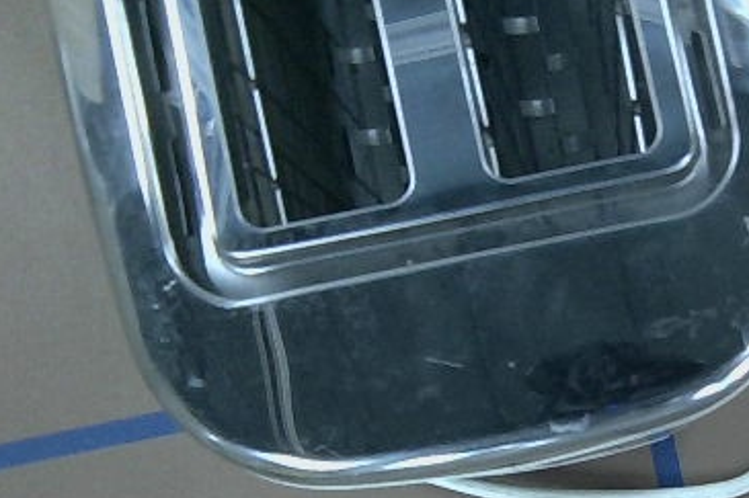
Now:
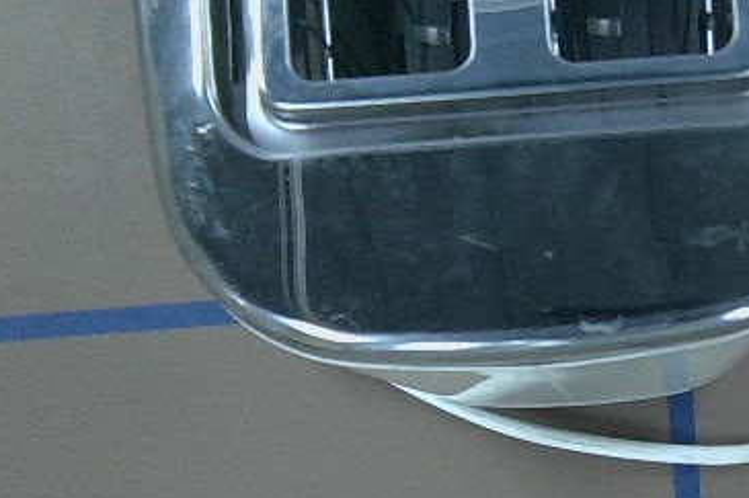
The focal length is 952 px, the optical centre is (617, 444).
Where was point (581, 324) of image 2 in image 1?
[551, 426]
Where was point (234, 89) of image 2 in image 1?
[190, 241]
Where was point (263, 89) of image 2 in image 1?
[218, 240]
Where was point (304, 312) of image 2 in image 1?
[294, 446]
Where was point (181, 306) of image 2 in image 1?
[165, 414]
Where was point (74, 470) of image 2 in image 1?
out of view
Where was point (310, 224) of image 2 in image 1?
[280, 364]
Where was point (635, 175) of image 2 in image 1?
[583, 278]
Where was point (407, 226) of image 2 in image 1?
[373, 354]
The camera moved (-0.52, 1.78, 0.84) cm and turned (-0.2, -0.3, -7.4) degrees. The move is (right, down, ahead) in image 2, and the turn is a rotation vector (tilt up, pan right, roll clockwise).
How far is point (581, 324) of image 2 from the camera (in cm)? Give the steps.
Same point in image 1: (551, 426)
Lens distortion: small
Without the rotation = (551, 426) rotated by (0.2, 0.3, 7.4) degrees = (559, 415)
Shift in y = 415 − 324 = 91 px
Pixels from centre = 415 − 444 = -29 px
Depth = (focal length × move down − pixels from centre × move ahead) / shift = (952 × 1.78 − (-29) × 0.84) / 91 = (1694.56 − (-24.36)) / 91 = 1718.92 / 91 = 18.9 cm
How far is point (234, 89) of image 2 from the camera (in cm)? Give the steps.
Same point in image 1: (190, 241)
Lens distortion: small
Without the rotation = (190, 241) rotated by (0.2, 0.3, 7.4) degrees = (225, 185)
Shift in y = 185 − 89 = 96 px
Pixels from centre = 185 − 444 = -259 px
Depth = (focal length × move down − pixels from centre × move ahead) / shift = (952 × 1.78 − (-259) × 0.84) / 96 = (1694.56 − (-217.56)) / 96 = 1912.12 / 96 = 19.9 cm
